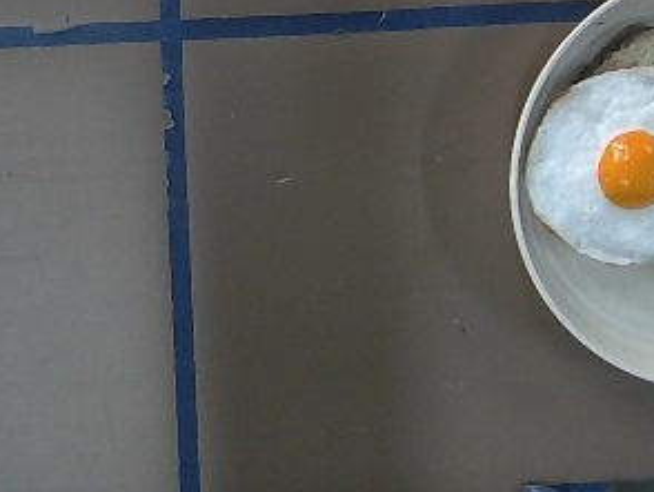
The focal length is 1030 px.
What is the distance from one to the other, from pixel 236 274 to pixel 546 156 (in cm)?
15.3

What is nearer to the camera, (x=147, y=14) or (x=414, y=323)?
(x=147, y=14)

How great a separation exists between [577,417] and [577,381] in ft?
0.059

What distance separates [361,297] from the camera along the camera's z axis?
511mm

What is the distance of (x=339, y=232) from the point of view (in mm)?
503

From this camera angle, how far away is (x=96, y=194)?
481 mm

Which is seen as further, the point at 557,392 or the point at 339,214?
the point at 557,392

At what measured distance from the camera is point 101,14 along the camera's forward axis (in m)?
0.465

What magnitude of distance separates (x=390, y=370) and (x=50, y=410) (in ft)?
0.546

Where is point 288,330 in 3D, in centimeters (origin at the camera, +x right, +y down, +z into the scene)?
(-1.9, 4.1, 50.8)

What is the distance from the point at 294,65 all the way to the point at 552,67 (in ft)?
0.382

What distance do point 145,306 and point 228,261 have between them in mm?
45

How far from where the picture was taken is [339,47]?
48.6cm

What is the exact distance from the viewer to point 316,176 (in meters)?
0.496

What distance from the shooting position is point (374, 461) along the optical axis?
1.731 ft

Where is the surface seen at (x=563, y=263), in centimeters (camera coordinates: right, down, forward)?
(11.1, 0.7, 50.7)

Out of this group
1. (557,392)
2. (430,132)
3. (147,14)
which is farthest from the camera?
(557,392)

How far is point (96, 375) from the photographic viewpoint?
497 millimetres

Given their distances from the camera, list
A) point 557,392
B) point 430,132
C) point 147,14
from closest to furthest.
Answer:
point 147,14 < point 430,132 < point 557,392

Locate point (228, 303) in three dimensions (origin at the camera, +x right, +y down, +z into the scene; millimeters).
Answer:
(-48, 28, 501)

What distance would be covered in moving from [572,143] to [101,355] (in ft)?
0.793

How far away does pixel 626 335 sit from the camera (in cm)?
51.9
